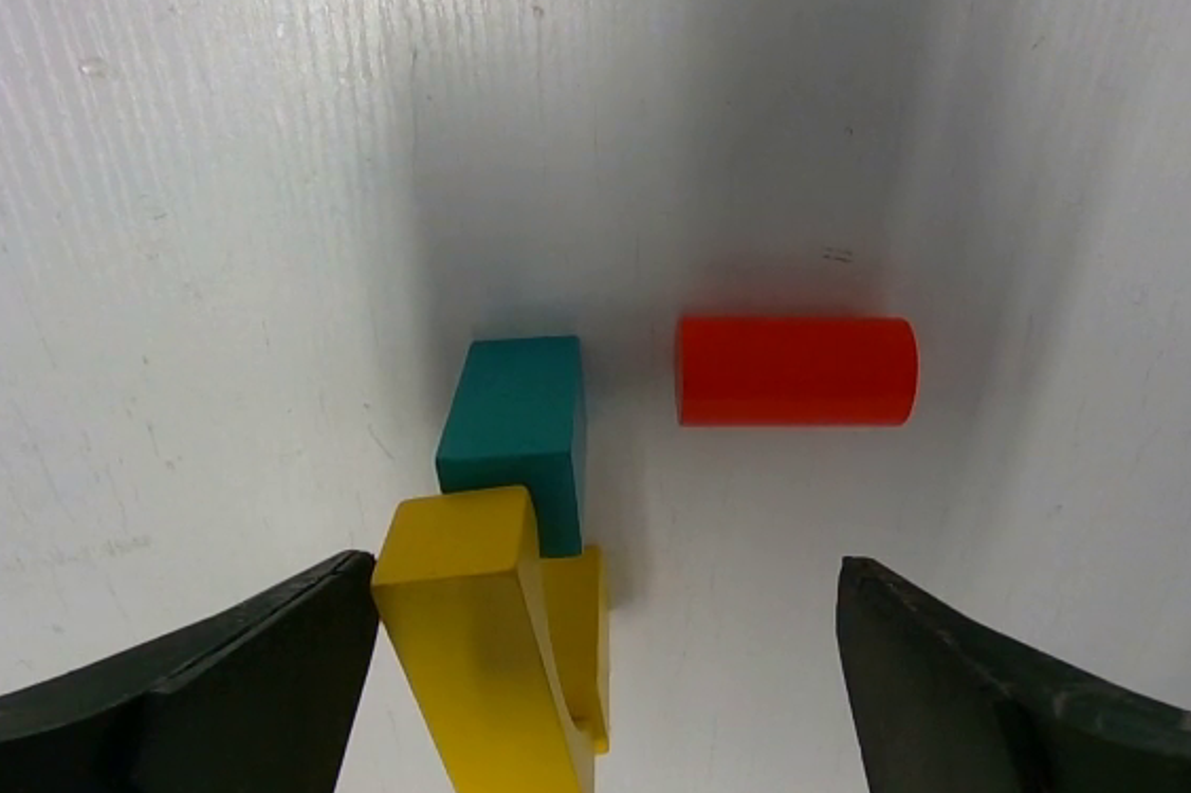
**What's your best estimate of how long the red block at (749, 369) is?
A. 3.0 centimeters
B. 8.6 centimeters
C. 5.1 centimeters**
C

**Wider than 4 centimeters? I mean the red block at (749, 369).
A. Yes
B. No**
B

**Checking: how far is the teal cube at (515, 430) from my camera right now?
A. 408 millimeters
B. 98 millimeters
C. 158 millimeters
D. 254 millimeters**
C

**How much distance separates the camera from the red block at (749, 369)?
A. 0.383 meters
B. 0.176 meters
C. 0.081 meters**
B

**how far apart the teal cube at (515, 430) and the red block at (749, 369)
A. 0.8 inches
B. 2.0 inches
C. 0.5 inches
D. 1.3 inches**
B

